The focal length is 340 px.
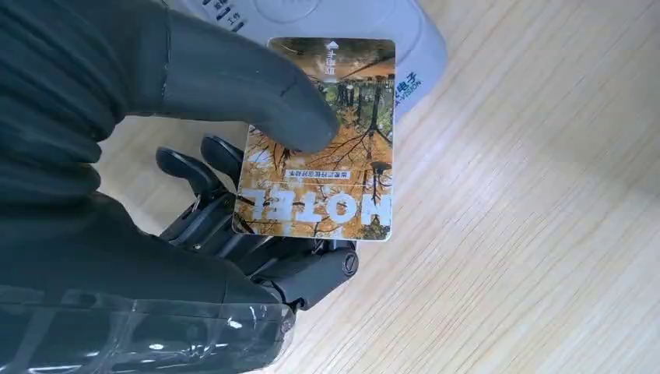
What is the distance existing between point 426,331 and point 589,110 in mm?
172

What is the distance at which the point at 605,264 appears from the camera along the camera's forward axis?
22.0cm

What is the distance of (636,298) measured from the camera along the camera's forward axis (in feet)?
0.738

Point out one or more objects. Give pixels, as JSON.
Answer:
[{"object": "card", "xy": [321, 189]}]

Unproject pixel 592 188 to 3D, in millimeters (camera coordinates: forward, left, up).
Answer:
(215, -169, 0)

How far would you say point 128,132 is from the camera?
18.3cm

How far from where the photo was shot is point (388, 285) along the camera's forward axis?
7.88 inches

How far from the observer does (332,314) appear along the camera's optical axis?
0.197 metres

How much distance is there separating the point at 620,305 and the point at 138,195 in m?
0.313

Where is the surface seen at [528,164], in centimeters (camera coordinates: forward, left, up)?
(20.8, -12.3, 1.5)

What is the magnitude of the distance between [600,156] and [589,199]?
0.094 feet

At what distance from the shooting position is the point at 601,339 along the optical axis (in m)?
0.224

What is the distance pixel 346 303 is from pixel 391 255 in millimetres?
39

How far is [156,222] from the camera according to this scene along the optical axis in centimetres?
18.5

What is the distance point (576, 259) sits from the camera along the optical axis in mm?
217
